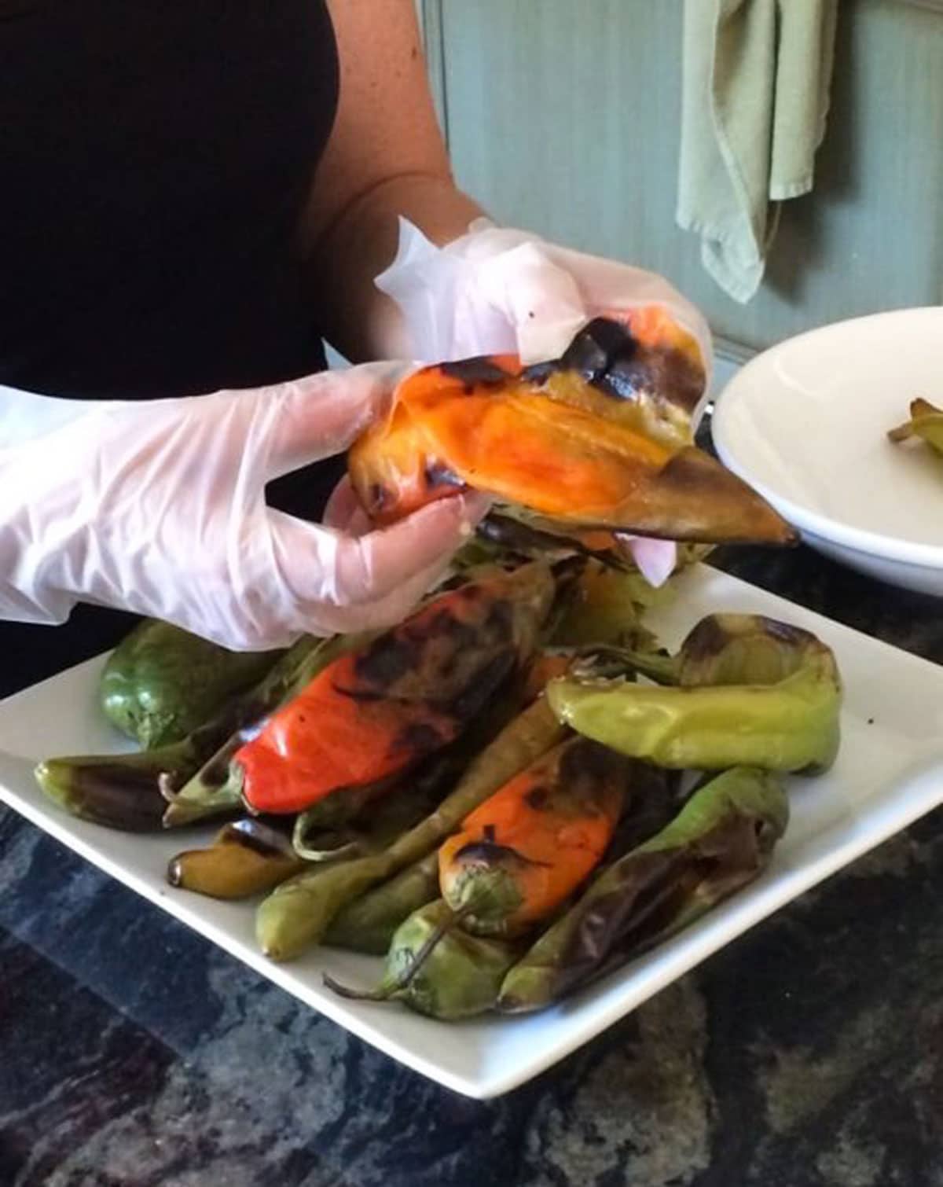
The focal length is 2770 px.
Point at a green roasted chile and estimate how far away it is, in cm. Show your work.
Position in the image: (363, 874)
Opposite edges: (261, 947), (558, 722)
Apparent size = sqrt((558 - 261)^2 + (947 - 722)^2) = 373 px
True size ≈ 12.4 cm
Depth = focal length * true size / apparent size = 2770 * 12.4 / 373 = 92.1 cm
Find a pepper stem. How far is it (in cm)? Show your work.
Position in the image: (407, 972)
Opposite edges: (350, 1000), (471, 908)
Apparent size = sqrt((471 - 350)^2 + (1000 - 908)^2) = 152 px
True size ≈ 4.8 cm
Depth = focal length * true size / apparent size = 2770 * 4.8 / 152 = 87.5 cm
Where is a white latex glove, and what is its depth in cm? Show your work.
Position in the image: (526, 307)
Opposite edges: (401, 237), (703, 407)
Apparent size = sqrt((703 - 401)^2 + (407 - 237)^2) = 347 px
True size ≈ 13.3 cm
Depth = focal length * true size / apparent size = 2770 * 13.3 / 347 = 106.2 cm
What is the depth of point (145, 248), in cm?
110.1
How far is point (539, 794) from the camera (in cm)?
92.1
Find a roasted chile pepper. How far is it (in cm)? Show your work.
Position in the image: (552, 453)
Opposite edges: (367, 431), (790, 527)
Apparent size = sqrt((790 - 367)^2 + (527 - 431)^2) = 434 px
True size ≈ 14.5 cm
Depth = focal length * true size / apparent size = 2770 * 14.5 / 434 = 92.5 cm
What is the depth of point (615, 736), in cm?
93.5
